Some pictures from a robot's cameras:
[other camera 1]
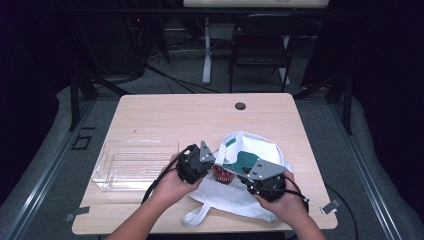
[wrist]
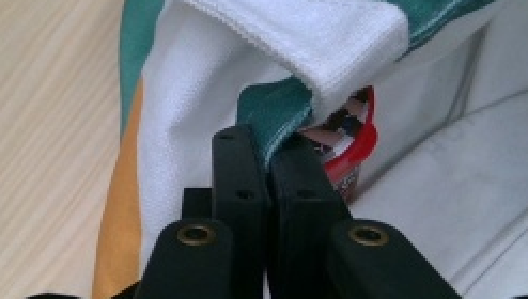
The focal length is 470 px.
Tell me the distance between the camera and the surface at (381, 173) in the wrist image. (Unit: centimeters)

Roughly 23.4 centimetres from the viewpoint.

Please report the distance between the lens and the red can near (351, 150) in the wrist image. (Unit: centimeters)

16.7 centimetres, roughly.

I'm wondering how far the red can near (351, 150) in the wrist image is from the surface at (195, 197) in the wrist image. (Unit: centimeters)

Close to 8.2 centimetres.

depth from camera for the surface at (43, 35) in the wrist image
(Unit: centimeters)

I'd estimate 30.1 centimetres.

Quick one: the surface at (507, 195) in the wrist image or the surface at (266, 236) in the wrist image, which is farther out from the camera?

The surface at (507, 195) in the wrist image is farther.

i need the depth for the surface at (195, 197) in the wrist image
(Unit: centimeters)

I'd estimate 9.9 centimetres.

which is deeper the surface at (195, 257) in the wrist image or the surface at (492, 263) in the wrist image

That's the surface at (492, 263) in the wrist image.

